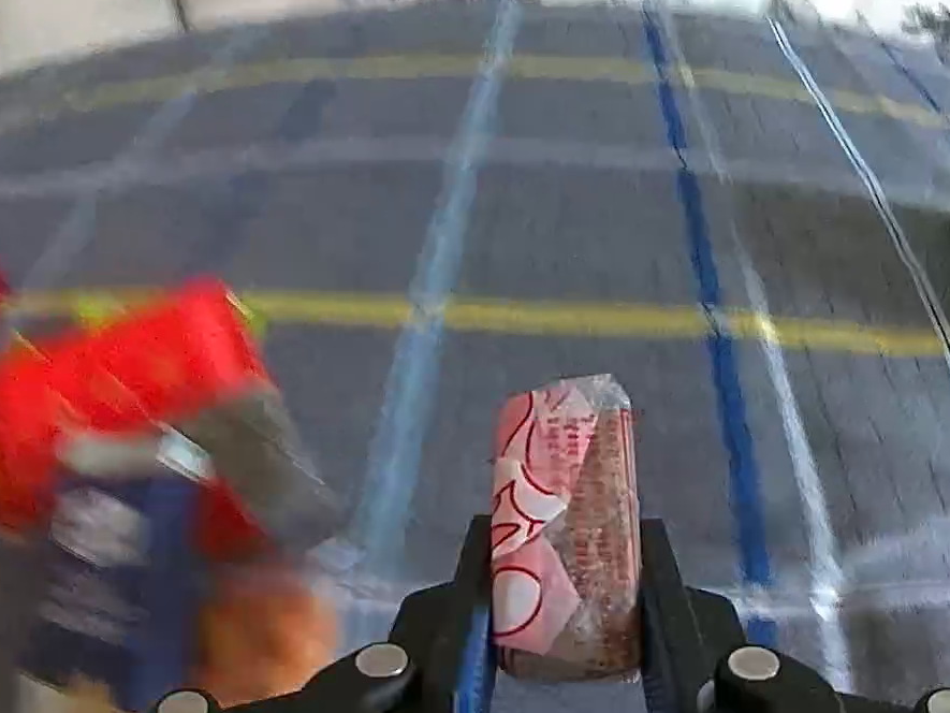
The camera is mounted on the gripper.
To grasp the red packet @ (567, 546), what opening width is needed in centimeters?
2.3 centimeters
